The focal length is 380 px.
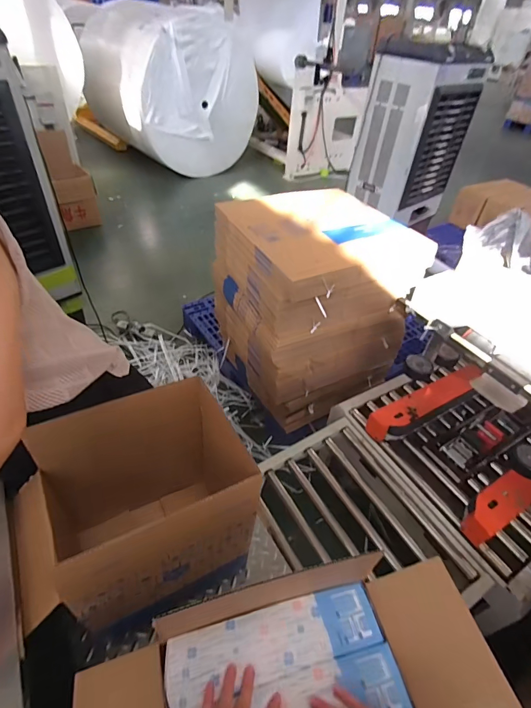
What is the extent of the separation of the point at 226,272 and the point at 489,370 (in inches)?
38.63

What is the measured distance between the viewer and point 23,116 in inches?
48.78

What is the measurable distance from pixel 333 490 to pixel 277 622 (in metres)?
0.585

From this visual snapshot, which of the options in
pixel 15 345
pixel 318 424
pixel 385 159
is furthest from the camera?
pixel 385 159

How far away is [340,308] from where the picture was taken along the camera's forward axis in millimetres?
1264

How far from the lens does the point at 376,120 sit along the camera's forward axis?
2098 mm

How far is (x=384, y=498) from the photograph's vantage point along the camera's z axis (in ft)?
3.711

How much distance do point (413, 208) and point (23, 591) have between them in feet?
8.495

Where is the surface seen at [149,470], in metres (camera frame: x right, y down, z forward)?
(-0.290, 0.291, 0.948)

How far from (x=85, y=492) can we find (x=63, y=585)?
28.6 cm

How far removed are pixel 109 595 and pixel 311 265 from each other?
935 mm

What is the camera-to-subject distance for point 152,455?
36.64 inches

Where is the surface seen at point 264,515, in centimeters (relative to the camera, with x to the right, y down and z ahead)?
(-0.4, 44.6, 104.2)

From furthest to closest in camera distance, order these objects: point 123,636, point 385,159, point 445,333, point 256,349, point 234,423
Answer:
point 385,159
point 234,423
point 256,349
point 445,333
point 123,636

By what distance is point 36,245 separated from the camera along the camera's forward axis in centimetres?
146.6

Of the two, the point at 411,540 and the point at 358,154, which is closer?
the point at 411,540

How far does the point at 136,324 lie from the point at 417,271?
154.6 centimetres

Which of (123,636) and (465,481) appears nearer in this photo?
(123,636)

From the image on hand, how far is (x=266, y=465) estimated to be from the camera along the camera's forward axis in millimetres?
1186

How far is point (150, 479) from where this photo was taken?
96.7 cm

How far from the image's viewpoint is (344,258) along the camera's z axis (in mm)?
1173

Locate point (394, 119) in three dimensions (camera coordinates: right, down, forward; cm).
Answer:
(69.2, -126.5, 203.7)

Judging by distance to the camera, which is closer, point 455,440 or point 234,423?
point 455,440
